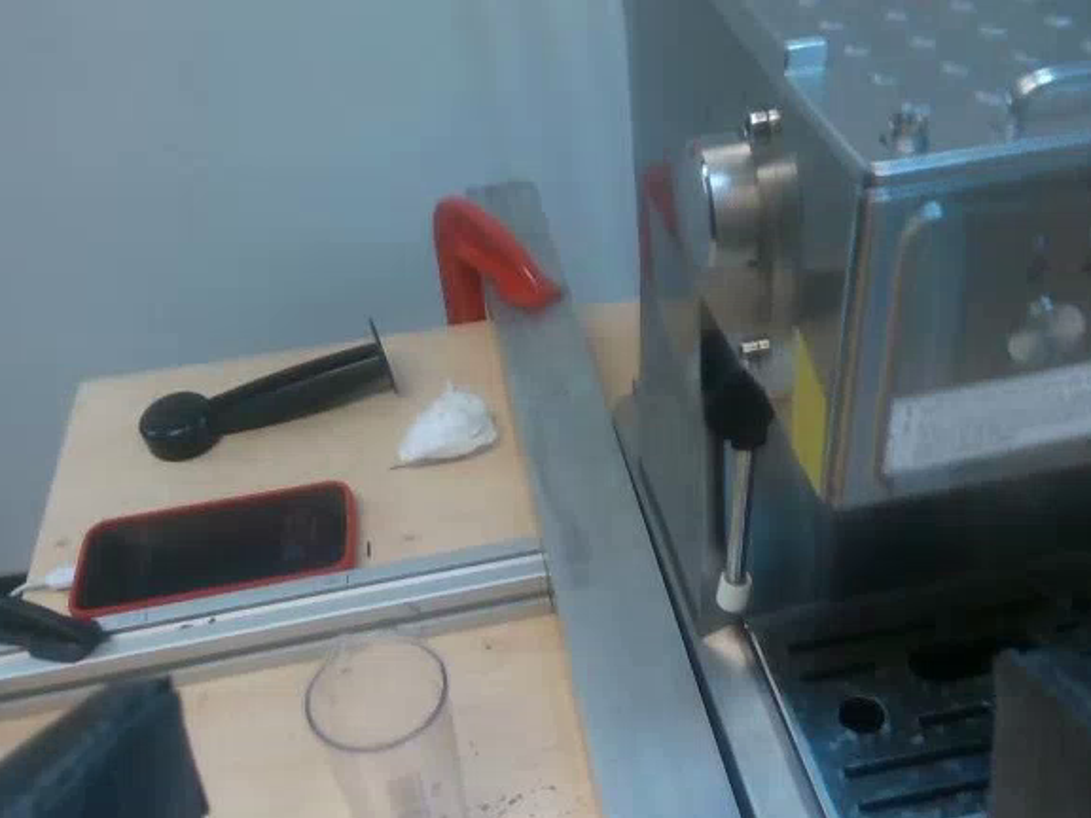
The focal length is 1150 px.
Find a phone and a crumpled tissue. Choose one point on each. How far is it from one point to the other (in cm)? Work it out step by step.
Phone: pixel (214, 546), depth ~ 63.2 cm
Crumpled tissue: pixel (447, 428), depth ~ 68.4 cm
Difference across the image ~ 14.0 cm
Depth difference = 68.4 - 63.2 = 5.2 cm
Distance = sqrt(difference across the image**2 + depth difference**2) = sqrt(14.0**2 + 5.2**2) = 14.9 cm
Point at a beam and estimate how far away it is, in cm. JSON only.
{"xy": [580, 569], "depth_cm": 53.8}
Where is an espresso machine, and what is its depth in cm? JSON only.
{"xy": [881, 379], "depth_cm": 29.6}
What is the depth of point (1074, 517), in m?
0.498
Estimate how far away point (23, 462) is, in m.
1.077
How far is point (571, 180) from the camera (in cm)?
103.2
